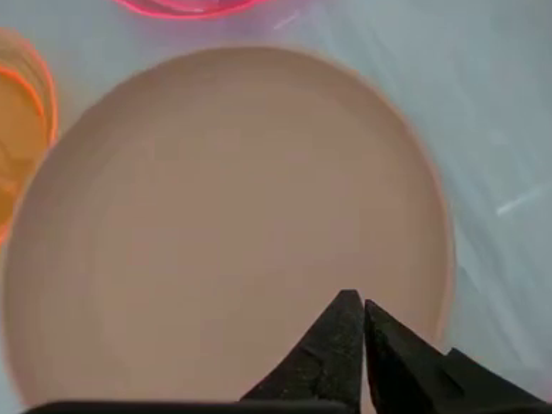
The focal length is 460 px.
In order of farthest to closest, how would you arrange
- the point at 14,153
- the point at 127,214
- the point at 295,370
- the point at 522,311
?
the point at 14,153, the point at 127,214, the point at 522,311, the point at 295,370

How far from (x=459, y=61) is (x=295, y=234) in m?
0.111

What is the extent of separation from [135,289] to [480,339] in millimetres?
155

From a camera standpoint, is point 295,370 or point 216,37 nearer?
point 295,370

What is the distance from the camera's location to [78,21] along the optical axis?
289 millimetres

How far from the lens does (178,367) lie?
0.206 m

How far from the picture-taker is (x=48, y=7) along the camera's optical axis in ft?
0.983

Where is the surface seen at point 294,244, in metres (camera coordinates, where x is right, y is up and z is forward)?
(0.009, -0.017, 0.208)

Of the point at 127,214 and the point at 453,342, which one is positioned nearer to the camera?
the point at 453,342

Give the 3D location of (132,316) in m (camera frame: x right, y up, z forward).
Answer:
(-0.067, -0.052, 0.220)

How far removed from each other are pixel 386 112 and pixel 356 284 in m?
0.081

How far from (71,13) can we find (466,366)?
30.6 centimetres

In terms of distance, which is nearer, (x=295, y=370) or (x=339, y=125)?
(x=295, y=370)

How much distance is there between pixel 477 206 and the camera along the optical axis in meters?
0.190

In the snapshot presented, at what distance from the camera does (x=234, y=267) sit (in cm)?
21.3

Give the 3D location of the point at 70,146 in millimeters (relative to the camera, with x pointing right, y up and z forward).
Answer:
(-101, 30, 238)

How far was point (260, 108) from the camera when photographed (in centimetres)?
23.5

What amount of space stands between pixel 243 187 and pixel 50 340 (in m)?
0.118

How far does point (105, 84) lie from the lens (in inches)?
10.56

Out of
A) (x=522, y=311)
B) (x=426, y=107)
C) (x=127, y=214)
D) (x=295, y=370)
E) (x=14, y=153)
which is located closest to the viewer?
(x=295, y=370)

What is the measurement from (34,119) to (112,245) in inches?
3.71

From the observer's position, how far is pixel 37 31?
0.296m

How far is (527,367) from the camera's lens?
166mm
